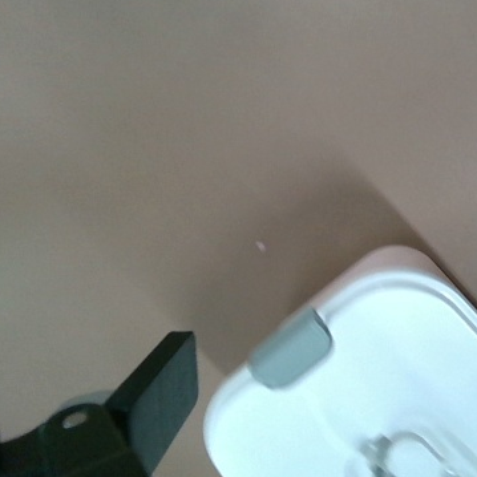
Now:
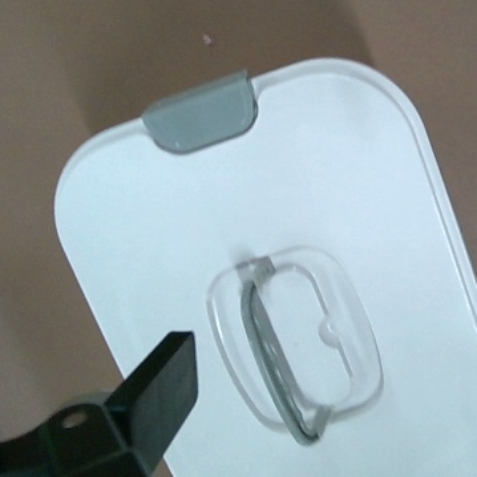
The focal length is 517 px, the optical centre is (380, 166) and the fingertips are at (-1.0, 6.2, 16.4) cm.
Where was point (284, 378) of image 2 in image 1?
out of view
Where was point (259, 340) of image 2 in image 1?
out of view
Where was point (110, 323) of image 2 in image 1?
out of view
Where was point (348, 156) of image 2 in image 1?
[414, 342]
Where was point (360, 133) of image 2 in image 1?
[416, 325]
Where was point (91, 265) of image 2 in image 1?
out of view
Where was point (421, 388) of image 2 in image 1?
out of view
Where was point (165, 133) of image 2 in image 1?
[273, 378]
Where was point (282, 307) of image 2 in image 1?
[406, 468]
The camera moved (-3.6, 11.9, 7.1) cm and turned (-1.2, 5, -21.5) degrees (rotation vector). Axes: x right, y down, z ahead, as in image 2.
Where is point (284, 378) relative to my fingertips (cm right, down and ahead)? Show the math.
In image 1: out of view, so can't triangulate
Depth ≈ 31.4 cm
Right of the camera = (x - centre x) · depth / focal length = (284 - 380) · 31.4 / 517 = -5.8 cm
Down from the camera = (y - centre y) · depth / focal length = (378 - 166) · 31.4 / 517 = 12.9 cm
From the fingertips = (right, down, depth) - fingertips = (-5.8, 12.9, 31.4) - (-1.0, 6.2, 16.4) = (-4.8, 6.7, 15.0) cm
Between the fingers? no
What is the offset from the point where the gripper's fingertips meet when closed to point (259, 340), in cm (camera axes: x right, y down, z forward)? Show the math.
In image 1: out of view, so can't triangulate
Depth ≈ 30.9 cm
Right of the camera = (x - centre x) · depth / focal length = (259 - 380) · 30.9 / 517 = -7.2 cm
Down from the camera = (y - centre y) · depth / focal length = (340 - 166) · 30.9 / 517 = 10.4 cm
From the fingertips = (right, down, depth) - fingertips = (-7.2, 10.4, 30.9) - (-1.0, 6.2, 16.4) = (-6.2, 4.2, 14.5) cm
Between the fingers? no
